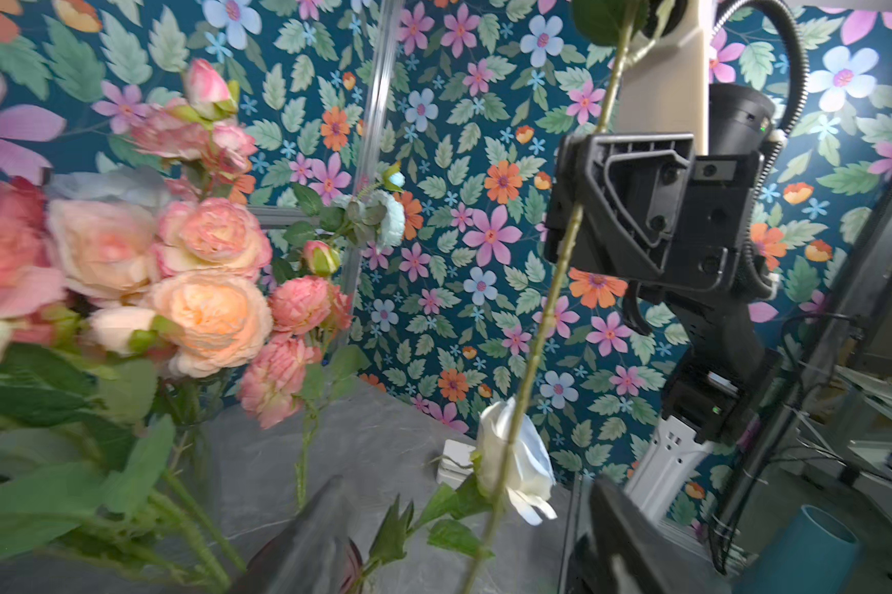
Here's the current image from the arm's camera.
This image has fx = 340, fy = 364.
Q: how far are the fingertips from the pink rose at (210, 233)?
about 28.4 centimetres
